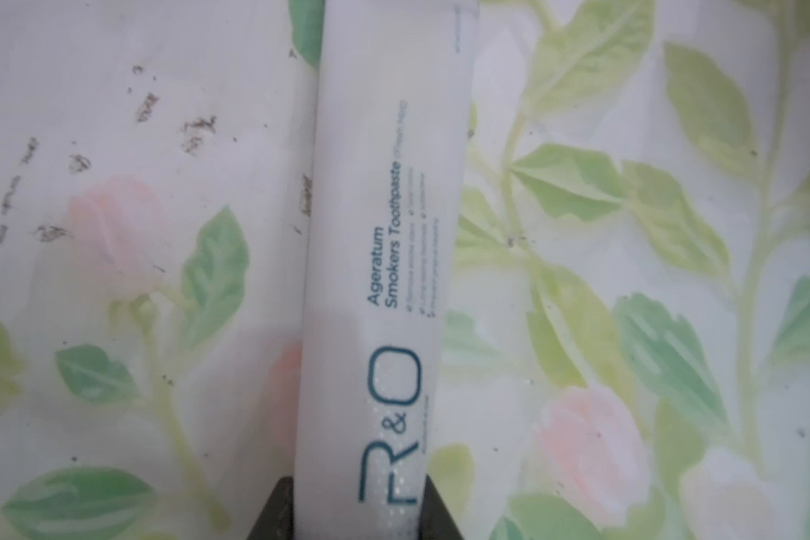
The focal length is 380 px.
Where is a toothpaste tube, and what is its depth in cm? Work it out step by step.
Location: (382, 223)
Endpoints: (304, 294), (444, 305)
Span in pixels = sqrt((444 - 304)^2 + (305 - 294)^2) = 140 px
True span: about 3.7 cm
Distance = focal length * true span / span in pixels = 380 * 3.7 / 140 = 10.0 cm
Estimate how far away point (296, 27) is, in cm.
11.2
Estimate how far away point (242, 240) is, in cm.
10.6
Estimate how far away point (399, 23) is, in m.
0.109
